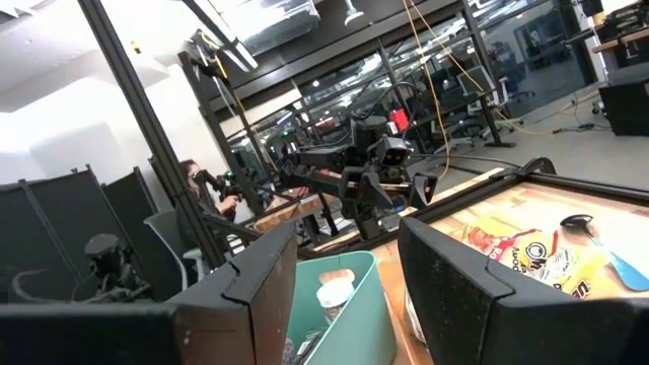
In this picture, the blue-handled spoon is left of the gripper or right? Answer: For the blue-handled spoon, it's right.
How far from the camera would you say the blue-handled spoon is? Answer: Approximately 35.6cm.
